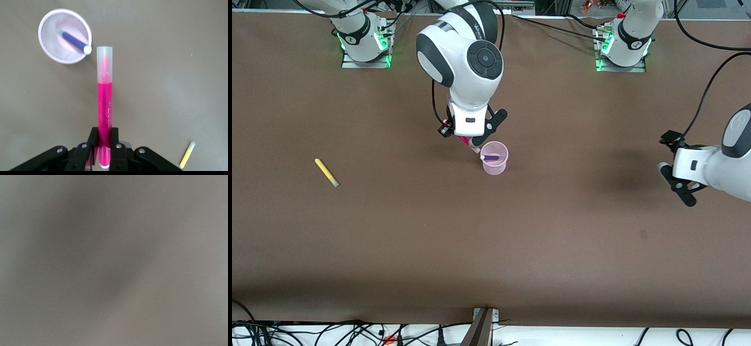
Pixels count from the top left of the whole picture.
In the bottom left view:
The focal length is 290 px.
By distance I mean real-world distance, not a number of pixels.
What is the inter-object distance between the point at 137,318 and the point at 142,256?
0.347ft

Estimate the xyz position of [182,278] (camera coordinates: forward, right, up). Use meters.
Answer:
(0.446, 0.107, -0.028)

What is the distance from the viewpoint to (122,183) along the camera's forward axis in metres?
0.367

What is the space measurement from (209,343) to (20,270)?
0.357m

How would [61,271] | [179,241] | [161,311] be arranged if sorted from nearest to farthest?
[61,271] → [179,241] → [161,311]

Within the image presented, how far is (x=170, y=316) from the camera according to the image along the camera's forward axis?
1.547ft

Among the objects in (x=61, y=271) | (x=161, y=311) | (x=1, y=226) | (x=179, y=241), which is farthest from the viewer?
(x=161, y=311)

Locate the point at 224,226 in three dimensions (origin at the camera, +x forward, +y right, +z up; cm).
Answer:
(42.8, 16.5, 5.1)

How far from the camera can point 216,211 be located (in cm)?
41.5

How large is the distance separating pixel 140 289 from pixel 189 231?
11.1 centimetres

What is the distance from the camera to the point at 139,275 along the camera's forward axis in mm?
426

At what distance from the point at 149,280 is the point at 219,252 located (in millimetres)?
119

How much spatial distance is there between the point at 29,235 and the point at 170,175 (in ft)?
0.625

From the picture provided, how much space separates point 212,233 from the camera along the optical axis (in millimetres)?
428

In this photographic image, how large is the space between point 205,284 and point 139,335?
5.41 inches

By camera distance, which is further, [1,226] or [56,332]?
[56,332]

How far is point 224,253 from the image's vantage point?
448mm

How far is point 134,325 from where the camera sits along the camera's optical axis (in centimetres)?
46.1

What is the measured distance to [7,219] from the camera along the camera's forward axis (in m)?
0.352

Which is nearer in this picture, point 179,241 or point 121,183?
point 121,183

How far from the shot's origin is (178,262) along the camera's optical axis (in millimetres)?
433

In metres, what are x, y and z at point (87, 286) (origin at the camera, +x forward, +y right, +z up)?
(0.411, -0.037, -0.036)

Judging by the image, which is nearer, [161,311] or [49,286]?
[49,286]
